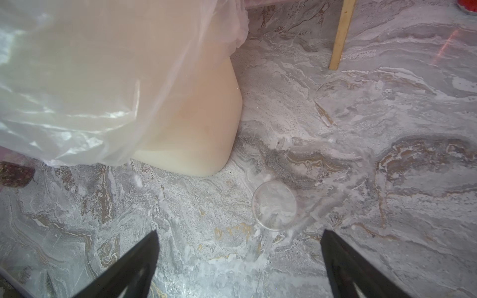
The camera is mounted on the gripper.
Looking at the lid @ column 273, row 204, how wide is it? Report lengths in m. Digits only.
0.067

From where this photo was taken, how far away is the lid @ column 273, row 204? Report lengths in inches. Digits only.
9.9

